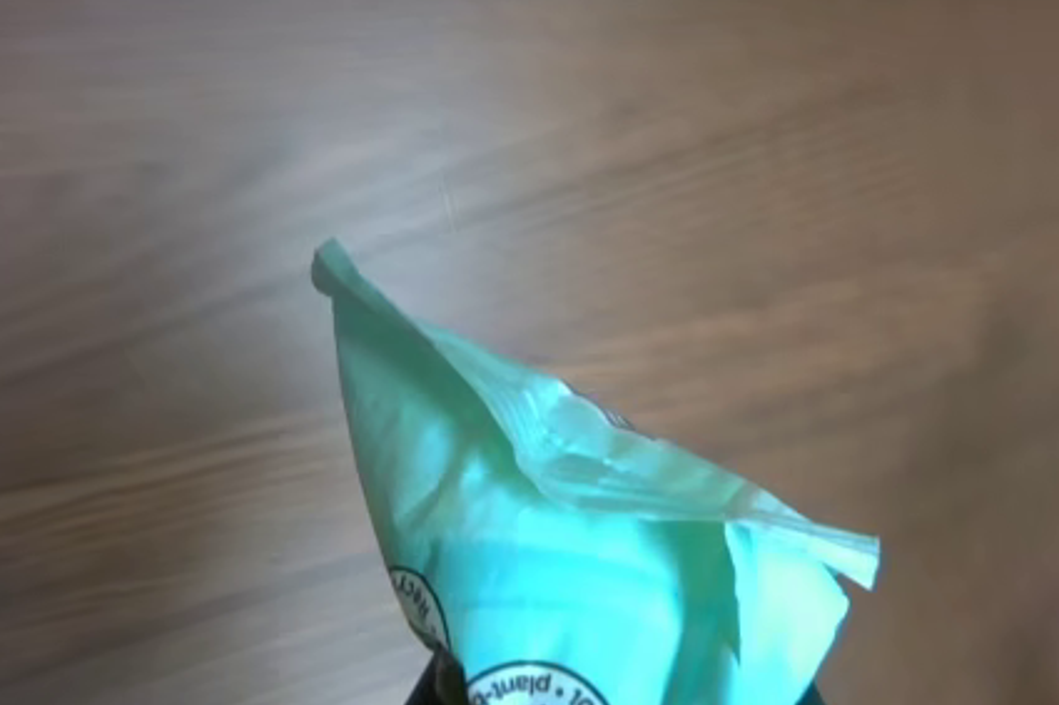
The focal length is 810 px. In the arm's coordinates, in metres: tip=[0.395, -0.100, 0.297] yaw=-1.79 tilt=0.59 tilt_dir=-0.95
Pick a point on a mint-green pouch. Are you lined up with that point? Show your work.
Mint-green pouch: at (616, 584)
Where the gripper would land: (593, 652)
Offset right in the image: about -0.008 m (measured in the arm's xy plane; from this camera angle, the point appears right of the landing spot)
Offset up in the image: about 0.016 m
Image right, in the arm's axes = (cos(yaw), sin(yaw)) = (cos(-1.79), sin(-1.79)) = (-0.217, -0.976)
Image up, in the arm's axes = (-sin(yaw), cos(yaw)) = (0.976, -0.217)
Move = offset right * image right + offset up * image up = -0.008 * (-0.217, -0.976) + 0.016 * (0.976, -0.217) = (0.017, 0.004) m
New position = tip + move = (0.395, -0.100) + (0.017, 0.004) = (0.412, -0.096) m
Length of the move = sqrt(0.017^2 + 0.004^2) = 0.017 m
Lined up (within 0.02 m)? 0.017 < 0.02, so yes
